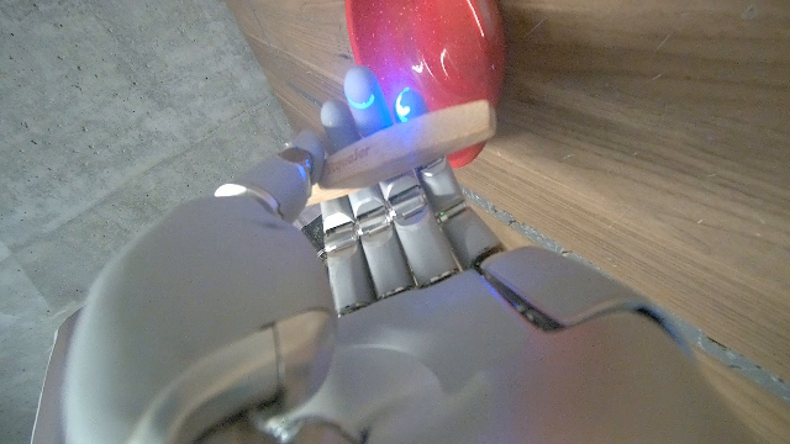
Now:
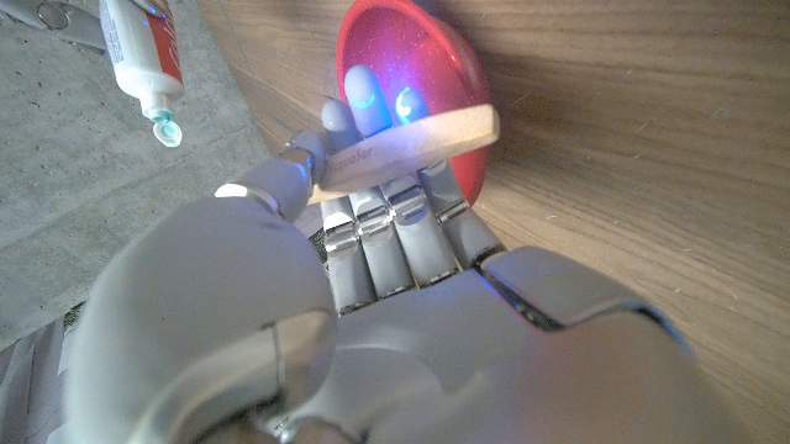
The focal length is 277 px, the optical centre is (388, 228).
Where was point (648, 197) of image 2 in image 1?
[670, 121]
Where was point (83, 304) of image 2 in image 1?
hidden
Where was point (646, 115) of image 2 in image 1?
[668, 26]
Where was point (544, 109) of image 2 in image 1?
[560, 35]
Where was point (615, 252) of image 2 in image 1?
[634, 186]
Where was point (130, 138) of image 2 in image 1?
[161, 116]
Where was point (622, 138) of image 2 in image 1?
[642, 57]
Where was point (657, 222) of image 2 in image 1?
[678, 148]
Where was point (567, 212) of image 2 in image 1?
[584, 149]
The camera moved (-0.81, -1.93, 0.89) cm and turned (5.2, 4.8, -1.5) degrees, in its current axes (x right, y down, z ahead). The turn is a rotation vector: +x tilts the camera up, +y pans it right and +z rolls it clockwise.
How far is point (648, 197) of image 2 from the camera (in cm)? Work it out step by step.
Same point in image 1: (670, 121)
Lens distortion: small, but non-square pixels can throw off triangulation
Depth: about 16.1 cm
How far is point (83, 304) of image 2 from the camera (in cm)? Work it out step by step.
Same point in image 1: hidden, so can't triangulate
Depth: about 80.2 cm
